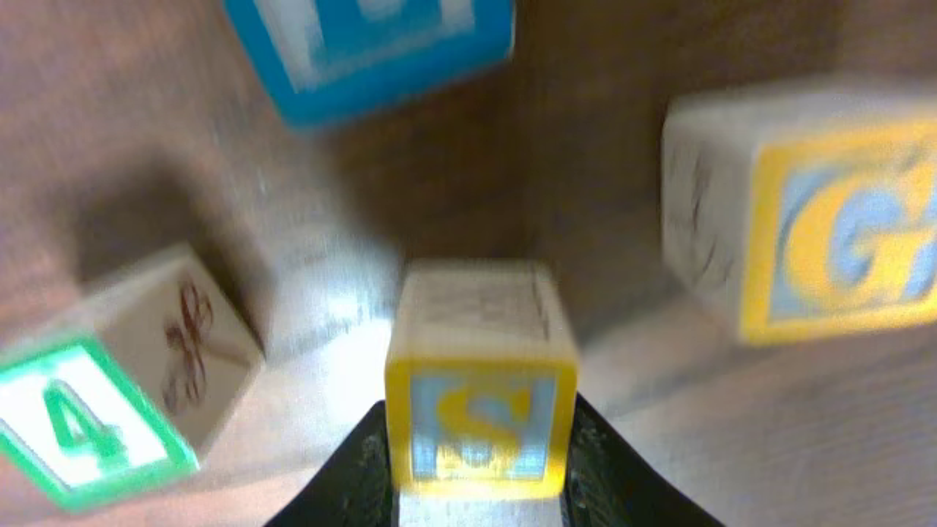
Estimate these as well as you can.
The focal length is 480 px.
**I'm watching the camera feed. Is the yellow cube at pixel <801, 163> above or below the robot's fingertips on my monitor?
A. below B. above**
B. above

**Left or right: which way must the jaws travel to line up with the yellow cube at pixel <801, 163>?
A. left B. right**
B. right

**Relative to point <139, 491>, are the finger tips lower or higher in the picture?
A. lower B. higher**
B. higher

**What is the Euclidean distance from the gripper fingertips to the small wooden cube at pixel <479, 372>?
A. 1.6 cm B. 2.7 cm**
B. 2.7 cm

